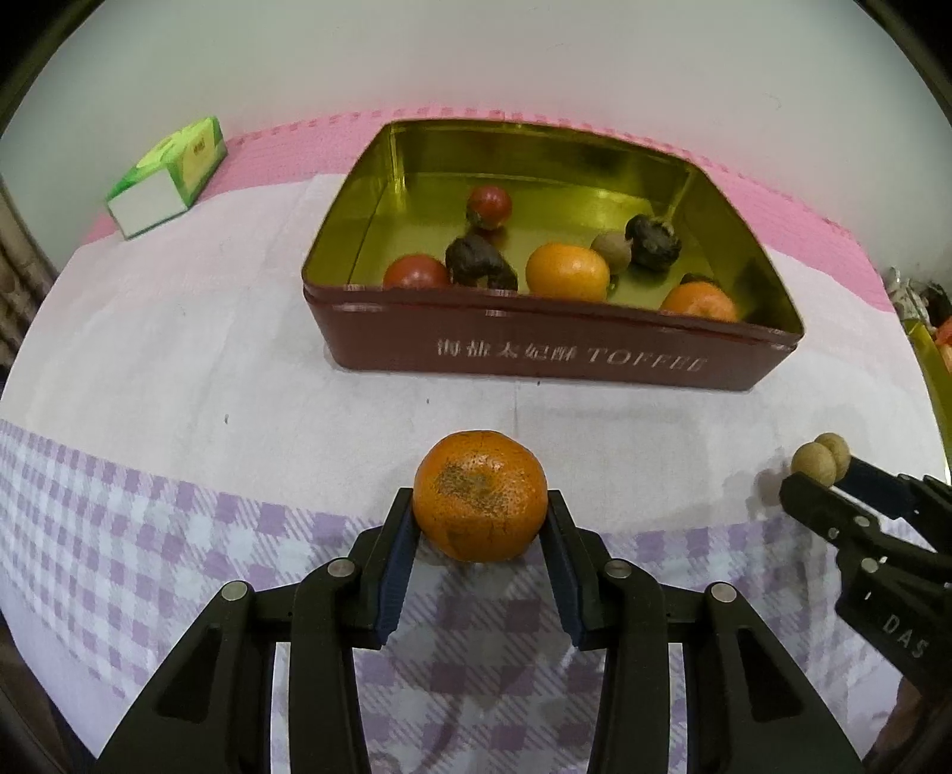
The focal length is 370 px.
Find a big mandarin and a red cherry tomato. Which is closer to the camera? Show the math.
Big mandarin: pixel (481, 490), depth ≈ 9.7 cm
Red cherry tomato: pixel (417, 270), depth ≈ 15.1 cm
Comparison: 9.7 < 15.1
Answer: big mandarin
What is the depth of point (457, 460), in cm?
10.2
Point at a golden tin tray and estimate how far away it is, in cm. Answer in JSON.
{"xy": [573, 186], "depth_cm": 23.8}
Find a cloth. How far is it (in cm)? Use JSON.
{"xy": [186, 442], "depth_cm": 13.5}
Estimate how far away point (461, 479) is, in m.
0.099
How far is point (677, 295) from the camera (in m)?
0.152
